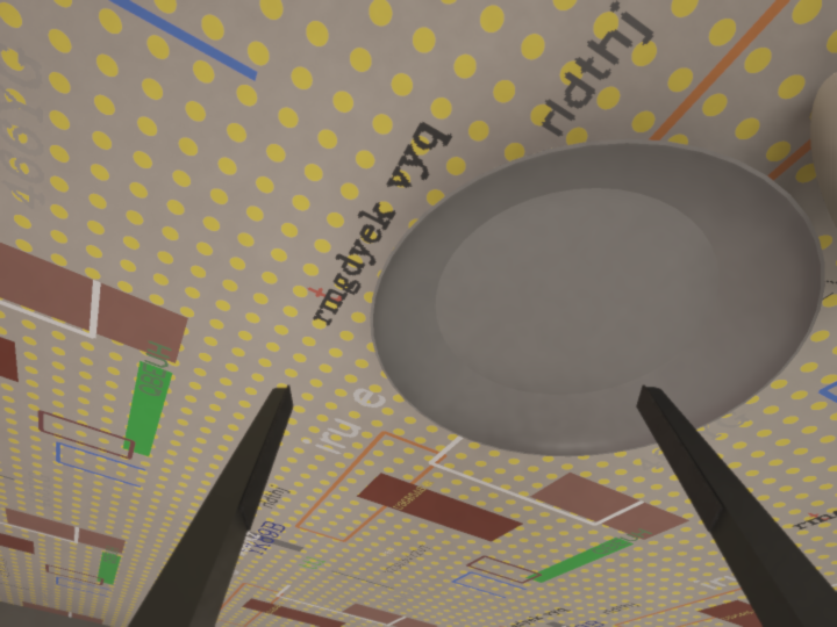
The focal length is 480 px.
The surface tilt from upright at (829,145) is 0 deg.
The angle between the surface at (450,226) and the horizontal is 33 deg.
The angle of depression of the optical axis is 47 deg.
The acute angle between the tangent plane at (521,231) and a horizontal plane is 0 deg.
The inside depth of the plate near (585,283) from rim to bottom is 2.0 cm.
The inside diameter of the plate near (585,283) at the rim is 16.2 cm.
